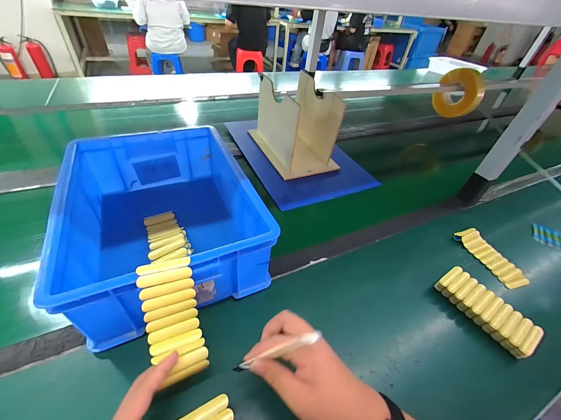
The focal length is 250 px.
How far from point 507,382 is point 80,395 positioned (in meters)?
0.650

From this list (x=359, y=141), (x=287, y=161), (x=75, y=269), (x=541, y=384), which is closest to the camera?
(x=75, y=269)

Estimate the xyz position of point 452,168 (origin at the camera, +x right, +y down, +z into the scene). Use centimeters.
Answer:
(73.6, -18.0, 109.5)

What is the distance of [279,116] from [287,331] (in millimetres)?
583

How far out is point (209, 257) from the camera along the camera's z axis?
0.343m

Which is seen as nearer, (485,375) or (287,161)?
(485,375)

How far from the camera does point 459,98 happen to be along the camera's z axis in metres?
1.072

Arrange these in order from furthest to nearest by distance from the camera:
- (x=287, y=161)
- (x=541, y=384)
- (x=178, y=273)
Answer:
(x=287, y=161), (x=541, y=384), (x=178, y=273)

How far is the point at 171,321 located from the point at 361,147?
1777 millimetres

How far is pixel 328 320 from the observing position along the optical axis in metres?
0.461

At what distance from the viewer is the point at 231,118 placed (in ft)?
3.390

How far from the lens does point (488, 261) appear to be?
2.006ft

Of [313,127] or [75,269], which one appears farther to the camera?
[313,127]

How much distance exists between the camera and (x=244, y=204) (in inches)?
18.75

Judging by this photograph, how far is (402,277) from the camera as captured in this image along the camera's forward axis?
0.539 metres

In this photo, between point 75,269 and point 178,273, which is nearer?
point 178,273

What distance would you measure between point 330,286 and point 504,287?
0.393 metres

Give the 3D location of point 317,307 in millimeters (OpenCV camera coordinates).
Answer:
(69, 181, 479)

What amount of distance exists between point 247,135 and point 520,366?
2.921ft

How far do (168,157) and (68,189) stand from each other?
23.9 cm

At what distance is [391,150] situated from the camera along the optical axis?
1623 millimetres

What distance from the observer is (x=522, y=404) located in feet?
1.348

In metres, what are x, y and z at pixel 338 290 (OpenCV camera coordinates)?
(0.113, 0.157, 0.503)
